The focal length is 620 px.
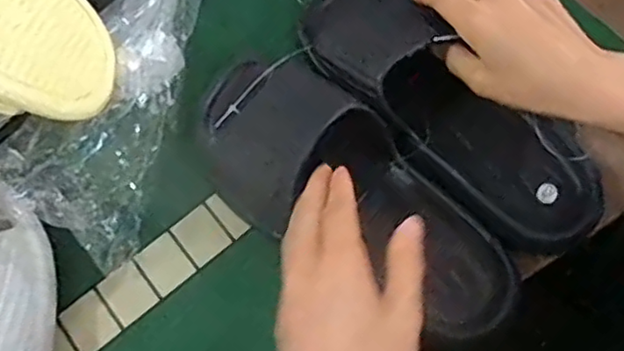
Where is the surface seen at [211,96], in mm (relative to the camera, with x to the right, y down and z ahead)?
(-72, -60, 476)

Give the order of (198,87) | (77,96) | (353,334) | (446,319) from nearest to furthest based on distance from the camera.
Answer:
1. (353,334)
2. (446,319)
3. (77,96)
4. (198,87)

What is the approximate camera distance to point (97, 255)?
0.43m

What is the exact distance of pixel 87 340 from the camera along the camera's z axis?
44.7 centimetres

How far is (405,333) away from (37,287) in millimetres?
261

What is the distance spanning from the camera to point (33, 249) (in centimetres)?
44.7

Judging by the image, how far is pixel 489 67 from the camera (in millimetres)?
382

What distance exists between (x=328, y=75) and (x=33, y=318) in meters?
0.25

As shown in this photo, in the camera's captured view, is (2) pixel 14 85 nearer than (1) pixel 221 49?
Yes

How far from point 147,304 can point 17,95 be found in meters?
0.16

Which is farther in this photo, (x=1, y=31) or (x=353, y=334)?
(x=1, y=31)

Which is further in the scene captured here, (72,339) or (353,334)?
(72,339)

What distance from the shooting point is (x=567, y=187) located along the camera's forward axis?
40.8 centimetres

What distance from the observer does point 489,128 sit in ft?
1.38

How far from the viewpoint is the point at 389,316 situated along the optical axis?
1.005ft

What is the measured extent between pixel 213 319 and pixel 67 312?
107mm

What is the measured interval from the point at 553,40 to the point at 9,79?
33.5 cm

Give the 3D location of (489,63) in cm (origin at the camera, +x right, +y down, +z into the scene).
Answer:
(11.3, -7.1, 38.1)

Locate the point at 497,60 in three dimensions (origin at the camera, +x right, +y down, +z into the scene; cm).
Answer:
(11.7, -7.3, 37.7)

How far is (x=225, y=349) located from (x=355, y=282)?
0.15 m

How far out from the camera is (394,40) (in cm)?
42.2

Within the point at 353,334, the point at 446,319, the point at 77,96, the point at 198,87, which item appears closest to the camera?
the point at 353,334

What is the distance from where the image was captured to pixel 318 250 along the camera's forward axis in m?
0.32
